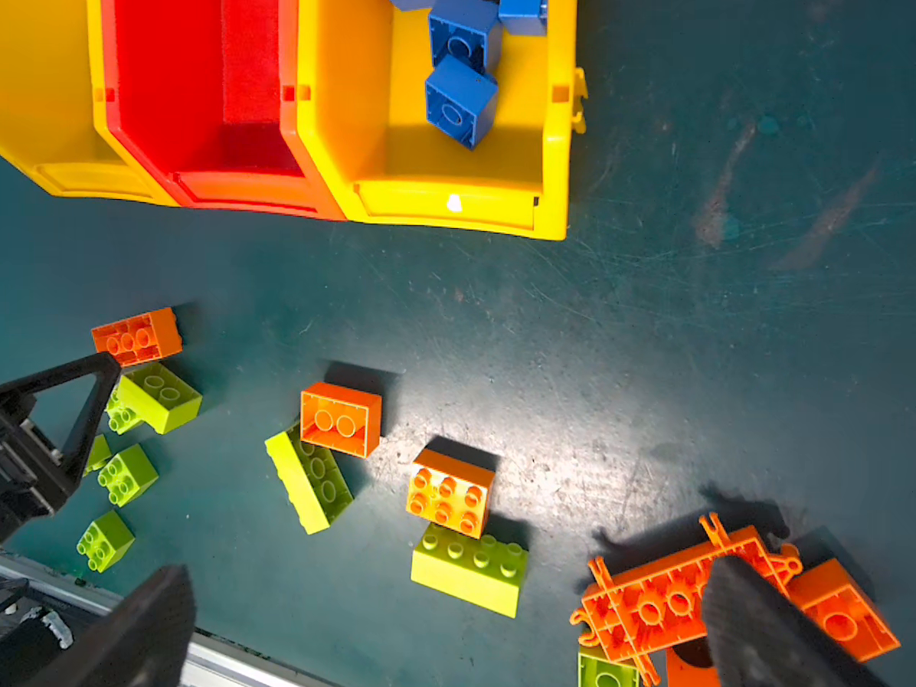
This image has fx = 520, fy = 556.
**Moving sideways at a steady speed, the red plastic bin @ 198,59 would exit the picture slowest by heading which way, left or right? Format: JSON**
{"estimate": "right"}

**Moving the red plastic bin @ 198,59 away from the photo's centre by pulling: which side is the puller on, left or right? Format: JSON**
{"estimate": "left"}

